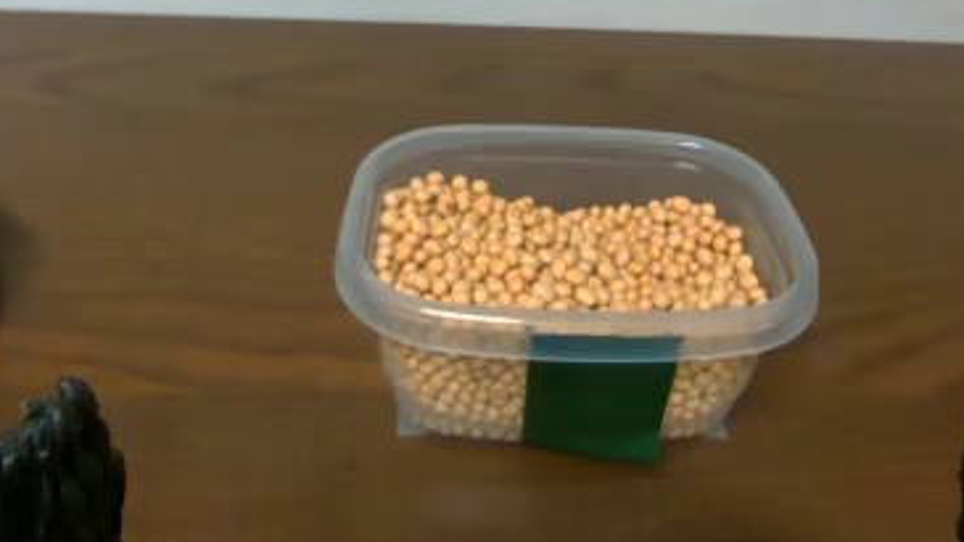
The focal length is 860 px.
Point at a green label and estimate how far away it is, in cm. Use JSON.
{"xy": [592, 400], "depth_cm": 27.9}
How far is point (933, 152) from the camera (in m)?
0.501
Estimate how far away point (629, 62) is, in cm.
58.4
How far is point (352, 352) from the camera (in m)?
0.341
